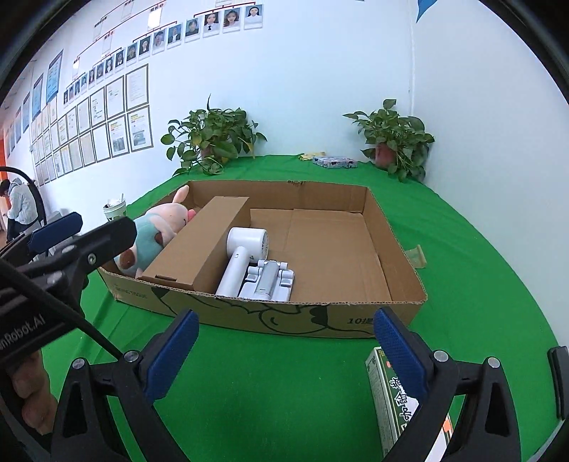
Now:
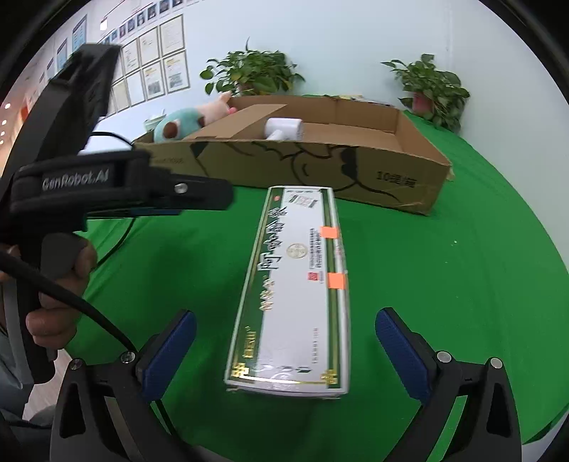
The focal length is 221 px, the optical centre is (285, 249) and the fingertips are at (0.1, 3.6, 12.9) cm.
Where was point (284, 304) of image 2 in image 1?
out of view
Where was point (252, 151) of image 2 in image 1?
[217, 305]
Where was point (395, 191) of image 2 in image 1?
[367, 328]
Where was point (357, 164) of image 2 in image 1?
[328, 316]
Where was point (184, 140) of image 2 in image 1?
[144, 281]
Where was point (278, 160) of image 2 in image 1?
[245, 313]
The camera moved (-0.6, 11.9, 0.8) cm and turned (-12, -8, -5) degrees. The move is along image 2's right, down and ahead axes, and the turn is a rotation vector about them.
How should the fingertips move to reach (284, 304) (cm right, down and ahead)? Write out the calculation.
Same point in image 1: out of view, so can't triangulate
Depth by eye ≈ 11.9 cm
Right of the camera = (x − centre x) × depth / focal length = (284 − 285) × 11.9 / 221 = -0.1 cm
Down from the camera = (y − centre y) × depth / focal length = (304 − 249) × 11.9 / 221 = 3.0 cm
Offset = (right, down, depth) − fingertips = (-0.1, 3.0, 11.9) − (0.1, 3.6, 12.9) = (-0.2, -0.6, -1.0) cm
Between the fingers? yes
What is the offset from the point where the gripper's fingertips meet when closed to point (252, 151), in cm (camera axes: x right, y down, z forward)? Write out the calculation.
Same point in image 1: (217, 305)
Lens distortion: too large to triangulate
Depth by eye ≈ 23.3 cm
Right of the camera ≈ -3.7 cm
Down from the camera ≈ -11.2 cm
Offset = (right, down, depth) − fingertips = (-3.7, -11.2, 23.3) − (0.1, 3.6, 12.9) = (-3.8, -14.8, 10.4) cm
Between the fingers? no
